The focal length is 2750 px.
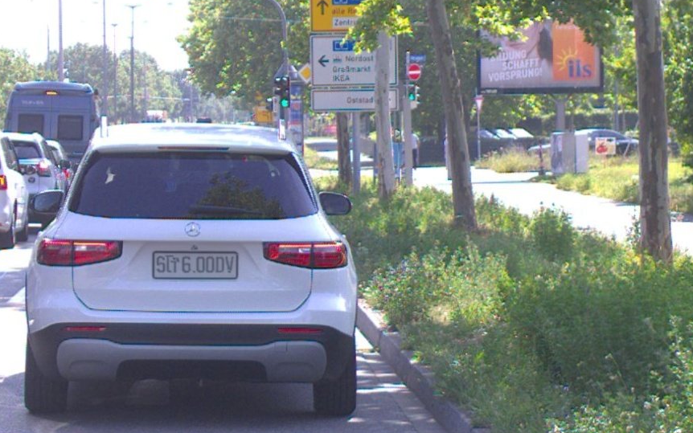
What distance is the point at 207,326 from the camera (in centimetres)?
1430

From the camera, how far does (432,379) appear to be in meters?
17.1

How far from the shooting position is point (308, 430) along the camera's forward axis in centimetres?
1474

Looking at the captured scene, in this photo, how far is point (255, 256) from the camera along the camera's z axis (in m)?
14.5

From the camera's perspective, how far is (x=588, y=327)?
48.9ft

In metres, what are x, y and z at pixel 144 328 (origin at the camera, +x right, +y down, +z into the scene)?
(-1.05, 0.58, 14.30)

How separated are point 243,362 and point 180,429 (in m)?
0.60

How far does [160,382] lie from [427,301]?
258 inches

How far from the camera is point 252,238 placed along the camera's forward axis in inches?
567

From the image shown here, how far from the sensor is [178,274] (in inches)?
564

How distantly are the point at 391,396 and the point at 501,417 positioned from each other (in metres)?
2.77

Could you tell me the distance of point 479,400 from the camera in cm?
1471

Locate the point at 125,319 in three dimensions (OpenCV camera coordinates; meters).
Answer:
(-1.15, 0.53, 14.36)

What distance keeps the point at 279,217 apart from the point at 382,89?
47.5 m

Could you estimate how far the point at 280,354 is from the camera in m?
14.3

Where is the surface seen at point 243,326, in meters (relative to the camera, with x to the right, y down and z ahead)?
(-0.53, 0.57, 14.32)
